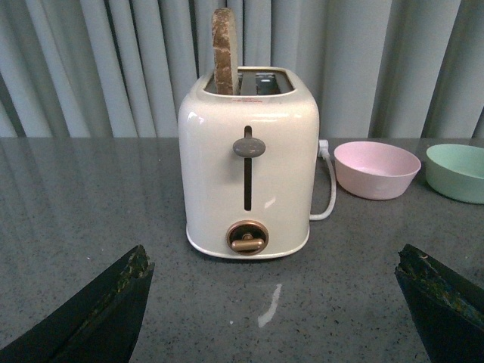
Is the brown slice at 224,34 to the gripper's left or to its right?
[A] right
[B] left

[B] left

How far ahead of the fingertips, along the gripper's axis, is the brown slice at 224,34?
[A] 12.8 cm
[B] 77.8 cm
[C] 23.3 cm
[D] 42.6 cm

[C] 23.3 cm

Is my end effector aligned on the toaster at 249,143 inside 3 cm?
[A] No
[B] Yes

[B] Yes

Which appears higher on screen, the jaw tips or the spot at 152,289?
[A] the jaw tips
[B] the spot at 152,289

[A] the jaw tips

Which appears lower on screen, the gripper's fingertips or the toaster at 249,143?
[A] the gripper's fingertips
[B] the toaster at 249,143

[A] the gripper's fingertips

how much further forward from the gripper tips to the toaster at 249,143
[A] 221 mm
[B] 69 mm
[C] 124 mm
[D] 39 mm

[C] 124 mm

